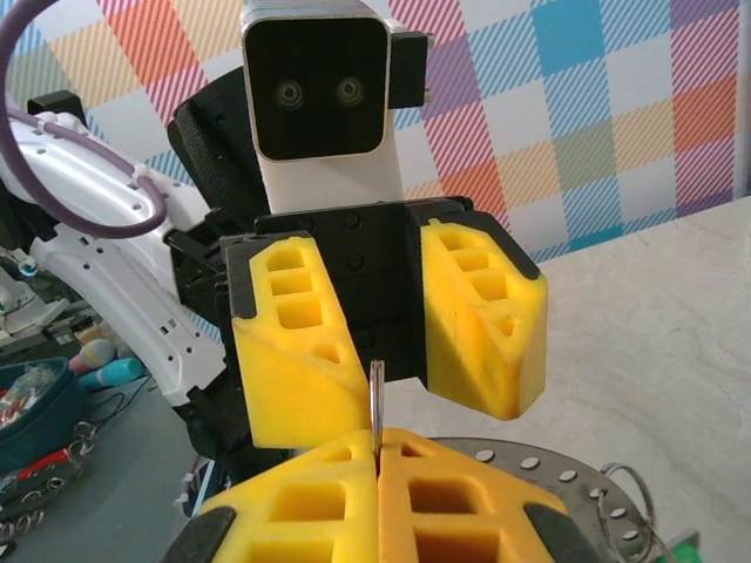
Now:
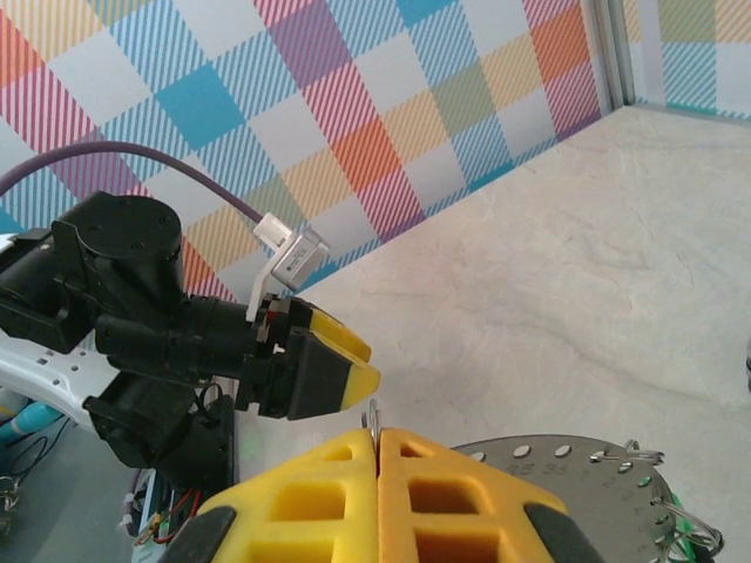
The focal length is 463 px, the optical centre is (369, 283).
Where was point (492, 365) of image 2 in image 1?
[570, 446]
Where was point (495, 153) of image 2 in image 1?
[606, 214]
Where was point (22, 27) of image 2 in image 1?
[189, 30]
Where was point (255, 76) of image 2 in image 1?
hidden
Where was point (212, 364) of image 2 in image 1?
moved
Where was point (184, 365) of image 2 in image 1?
moved
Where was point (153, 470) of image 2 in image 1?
[213, 460]
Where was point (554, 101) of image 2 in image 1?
[682, 172]
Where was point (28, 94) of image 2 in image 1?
[179, 88]
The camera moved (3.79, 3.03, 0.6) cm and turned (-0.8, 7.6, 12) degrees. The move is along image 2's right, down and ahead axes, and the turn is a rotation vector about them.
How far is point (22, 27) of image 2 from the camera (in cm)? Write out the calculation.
In image 1: (189, 30)
Lens distortion: small
Without the rotation = (189, 30) rotated by (0.8, -7.6, -12) degrees = (58, 56)
Parallax in x = 58 − 22 = 36 px
Pixels from centre = 58 − 369 = -311 px
Depth = (focal length × move right − pixels from centre × move ahead) ÷ parallax = (463 × 3.79 − (-311) × 0.6) ÷ 36 = (1754.77 − (-186.6)) ÷ 36 = 1941.37 ÷ 36 = 53.9 cm
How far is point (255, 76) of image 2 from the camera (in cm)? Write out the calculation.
In image 1: hidden, so can't triangulate
Depth by eye ≈ 62.8 cm
